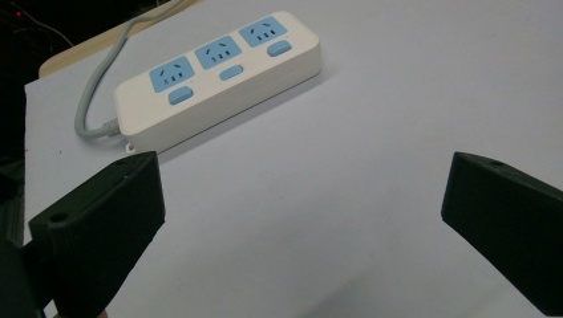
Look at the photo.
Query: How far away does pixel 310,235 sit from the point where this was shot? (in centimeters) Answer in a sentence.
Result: Measured from the camera, pixel 310,235 is 16.5 centimeters away.
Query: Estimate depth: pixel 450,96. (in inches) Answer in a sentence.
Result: Relative to the camera, pixel 450,96 sits at a depth of 7.9 inches.
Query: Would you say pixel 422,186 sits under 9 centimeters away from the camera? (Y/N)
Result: N
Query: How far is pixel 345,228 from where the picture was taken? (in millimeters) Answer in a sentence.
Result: The camera sees pixel 345,228 at a depth of 163 millimeters.
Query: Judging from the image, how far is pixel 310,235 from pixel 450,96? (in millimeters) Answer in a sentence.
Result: As the crow flies, pixel 310,235 to pixel 450,96 is 140 millimeters.
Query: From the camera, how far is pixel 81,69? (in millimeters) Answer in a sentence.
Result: From where the picture was taken, pixel 81,69 is about 327 millimeters away.
